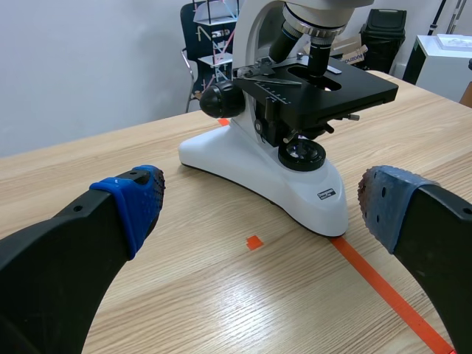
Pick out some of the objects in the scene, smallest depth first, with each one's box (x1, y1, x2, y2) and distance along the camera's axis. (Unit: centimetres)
white microscope: [179, 0, 398, 237]; 30.1 cm
black chair: [181, 1, 235, 112]; 131.1 cm
cardboard box: [304, 34, 368, 64]; 210.8 cm
black trash bin: [358, 9, 407, 73]; 218.7 cm

